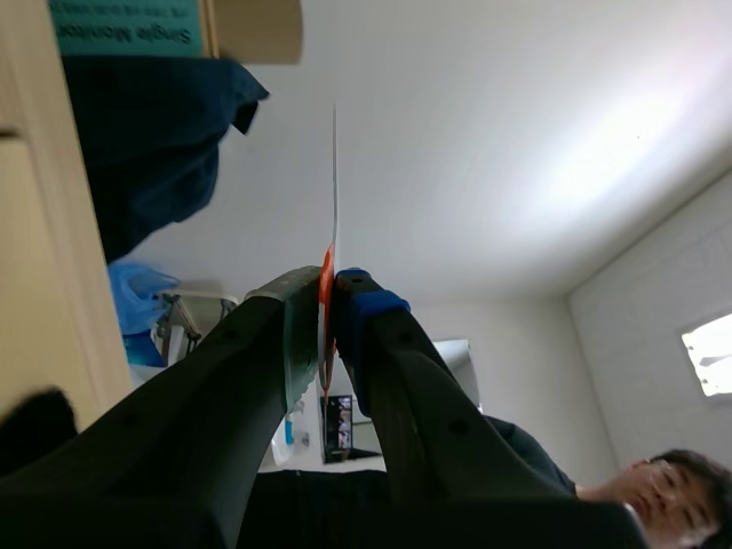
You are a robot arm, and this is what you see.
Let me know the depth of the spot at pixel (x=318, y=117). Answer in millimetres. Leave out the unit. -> 1216
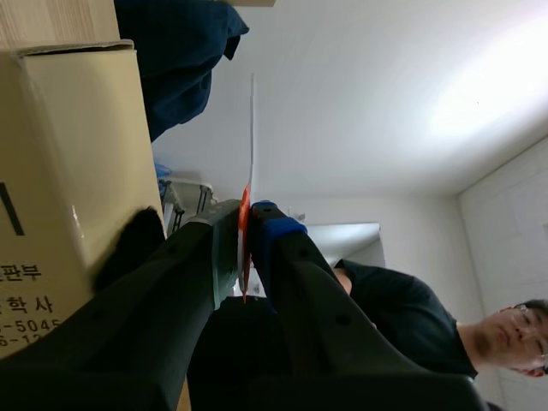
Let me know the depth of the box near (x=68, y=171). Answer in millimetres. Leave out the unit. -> 117
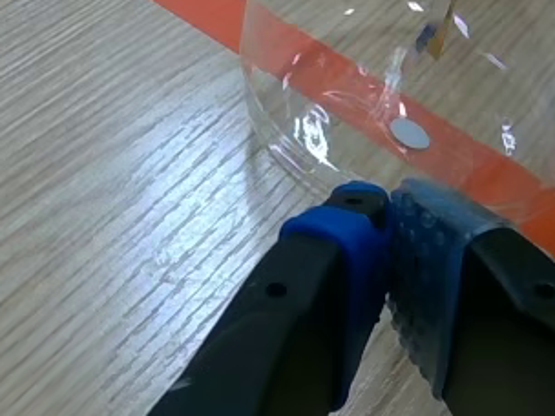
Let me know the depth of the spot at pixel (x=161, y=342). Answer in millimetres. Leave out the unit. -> 161
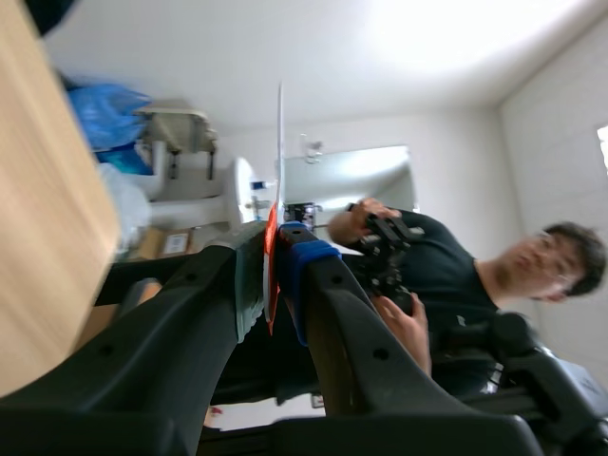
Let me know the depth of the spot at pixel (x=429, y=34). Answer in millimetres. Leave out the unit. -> 1614
